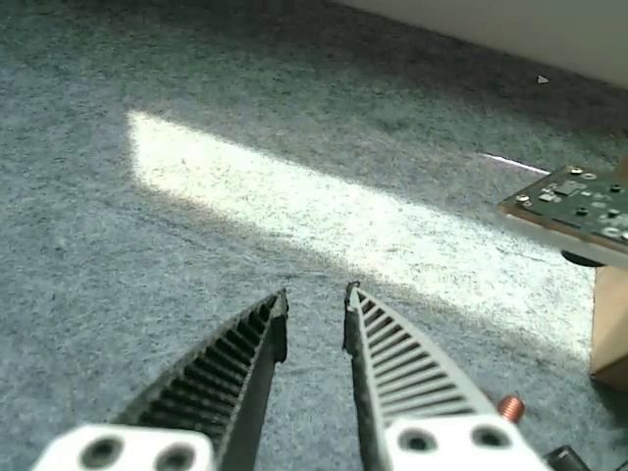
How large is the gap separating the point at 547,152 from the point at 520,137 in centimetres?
2.1

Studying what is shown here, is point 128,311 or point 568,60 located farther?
point 568,60

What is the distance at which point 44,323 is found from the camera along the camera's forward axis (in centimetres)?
19.5

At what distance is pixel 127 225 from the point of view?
9.19 inches

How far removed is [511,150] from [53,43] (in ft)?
1.118

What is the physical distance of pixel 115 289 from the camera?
21.0 cm

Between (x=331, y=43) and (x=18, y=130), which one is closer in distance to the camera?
(x=18, y=130)

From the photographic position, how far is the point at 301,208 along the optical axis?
0.842ft

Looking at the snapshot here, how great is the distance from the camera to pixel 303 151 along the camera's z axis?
28.7 centimetres

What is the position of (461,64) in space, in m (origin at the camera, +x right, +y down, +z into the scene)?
(0.127, -0.147, 0.380)

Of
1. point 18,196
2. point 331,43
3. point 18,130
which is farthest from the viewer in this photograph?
point 331,43

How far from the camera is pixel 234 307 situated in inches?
8.34

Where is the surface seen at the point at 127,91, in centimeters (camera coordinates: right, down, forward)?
(-12.6, -9.7, 30.1)

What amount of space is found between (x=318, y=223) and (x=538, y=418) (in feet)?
0.467

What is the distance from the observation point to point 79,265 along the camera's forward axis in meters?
0.215

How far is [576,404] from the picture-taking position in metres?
0.204

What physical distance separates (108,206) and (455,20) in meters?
0.338

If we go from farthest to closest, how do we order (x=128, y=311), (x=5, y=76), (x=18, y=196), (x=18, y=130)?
(x=5, y=76)
(x=18, y=130)
(x=18, y=196)
(x=128, y=311)

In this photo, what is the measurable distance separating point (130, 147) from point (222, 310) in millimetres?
126

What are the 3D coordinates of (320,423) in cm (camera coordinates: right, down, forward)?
(0.3, 7.8, 18.4)

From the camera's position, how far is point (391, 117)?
321 millimetres

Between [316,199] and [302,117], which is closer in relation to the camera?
[316,199]

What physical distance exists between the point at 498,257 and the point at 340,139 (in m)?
0.126
